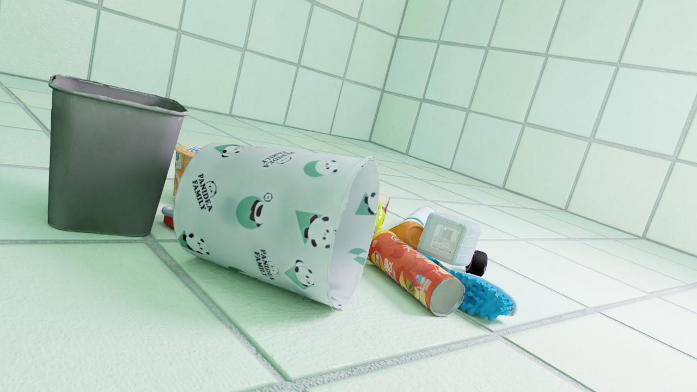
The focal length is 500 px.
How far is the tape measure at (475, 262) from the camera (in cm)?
107.0
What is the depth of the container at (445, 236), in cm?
94.7
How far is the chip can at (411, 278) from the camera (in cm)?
88.6
